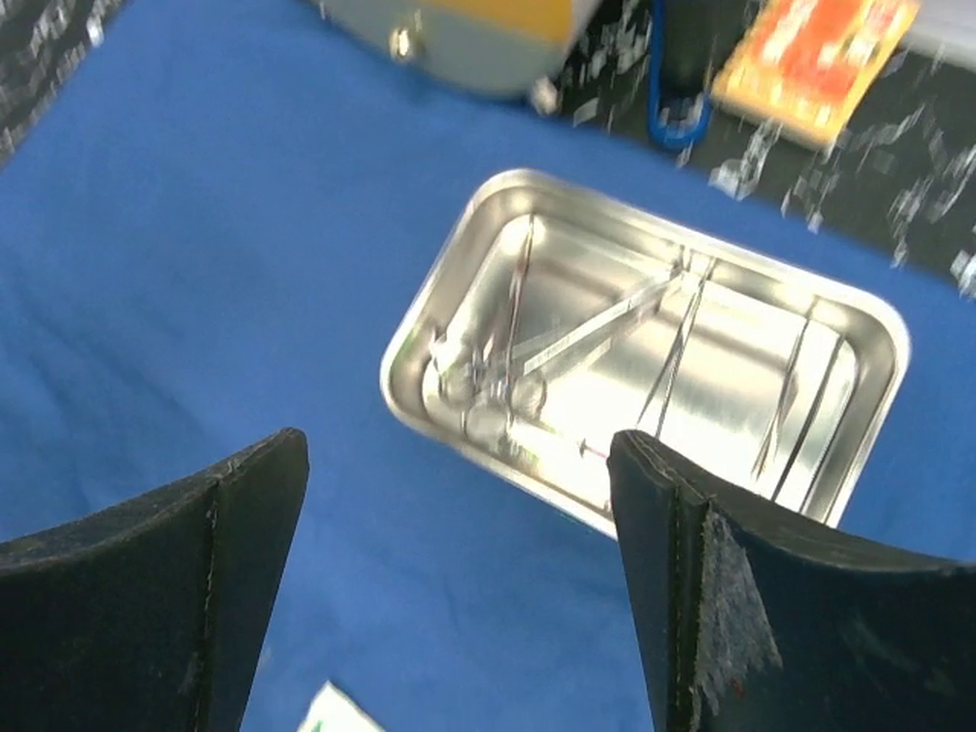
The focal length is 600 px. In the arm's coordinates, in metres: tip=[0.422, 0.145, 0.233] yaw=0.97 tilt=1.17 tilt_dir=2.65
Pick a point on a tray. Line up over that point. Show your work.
Tray: pixel (574, 319)
Where the gripper would land: (544, 492)
Error right in the picture ≈ 0.016 m
Error up in the picture ≈ 0.106 m
Picture right, in the arm's axes = (cos(yaw), sin(yaw)) = (cos(0.97), sin(0.97)) = (0.565, 0.825)
Picture up, in the arm's axes = (-sin(yaw), cos(yaw)) = (-0.825, 0.565)
Move = error right × picture right + error up × picture up = 0.016 × (0.565, 0.825) + 0.106 × (-0.825, 0.565) = (-0.078, 0.073) m
New position = tip + move = (0.422, 0.145) + (-0.078, 0.073) = (0.344, 0.218) m
Length of the move = √((-0.078)² + 0.073²) = 0.107 m
Lined up already (within 0.02 m)? 0.107 ≥ 0.02, so no
